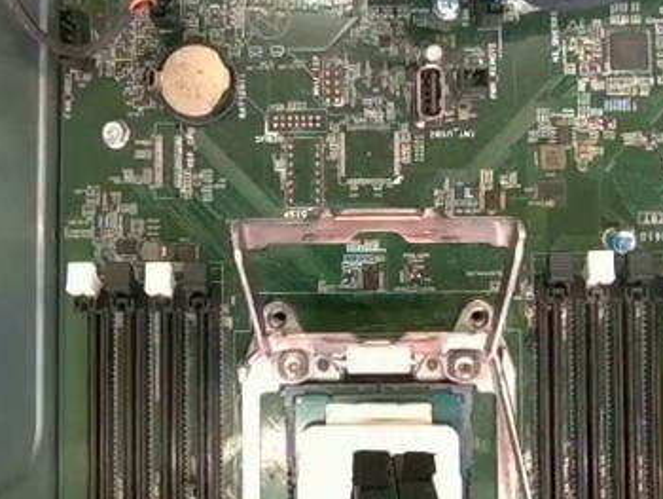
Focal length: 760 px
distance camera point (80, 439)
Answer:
21.6 centimeters
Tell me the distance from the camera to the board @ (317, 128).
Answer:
21.1 centimeters
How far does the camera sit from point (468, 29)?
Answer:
20.8 centimeters
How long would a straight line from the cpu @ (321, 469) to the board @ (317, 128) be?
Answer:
9.3 centimeters
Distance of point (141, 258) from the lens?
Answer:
21.4 centimeters
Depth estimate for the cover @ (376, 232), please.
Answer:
21.0 centimeters
